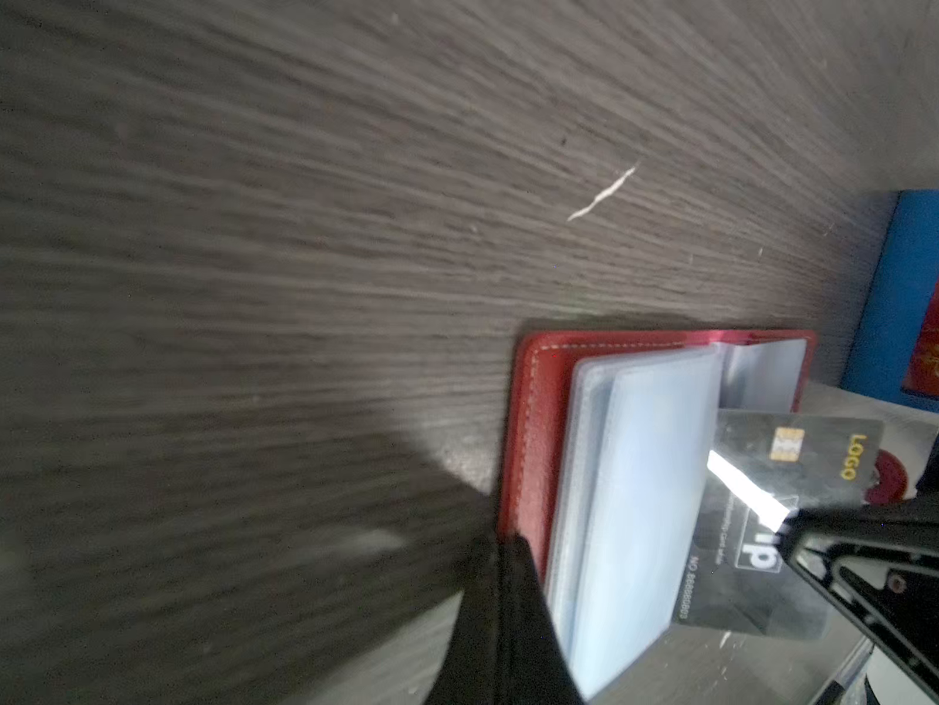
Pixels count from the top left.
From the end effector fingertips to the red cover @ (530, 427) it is 3 cm.
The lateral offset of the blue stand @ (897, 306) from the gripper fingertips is 21 cm to the right.
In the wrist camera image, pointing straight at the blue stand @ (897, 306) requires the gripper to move up.
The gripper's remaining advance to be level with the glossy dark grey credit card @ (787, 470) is 3 cm.
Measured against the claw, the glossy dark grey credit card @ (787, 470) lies right.
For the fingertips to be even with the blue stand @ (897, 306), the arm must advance 13 cm.
